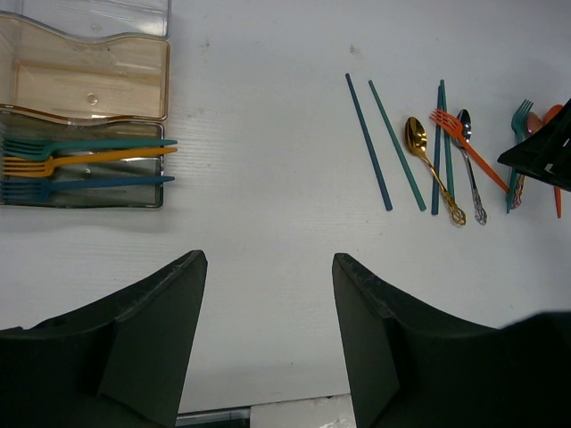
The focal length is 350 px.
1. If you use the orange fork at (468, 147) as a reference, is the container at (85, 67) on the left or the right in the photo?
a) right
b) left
b) left
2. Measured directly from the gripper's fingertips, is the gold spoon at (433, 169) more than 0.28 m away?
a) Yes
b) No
a) Yes
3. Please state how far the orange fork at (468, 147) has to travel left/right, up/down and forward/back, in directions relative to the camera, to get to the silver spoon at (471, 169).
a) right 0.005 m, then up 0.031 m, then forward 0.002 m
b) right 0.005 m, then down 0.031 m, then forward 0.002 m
b) right 0.005 m, then down 0.031 m, then forward 0.002 m
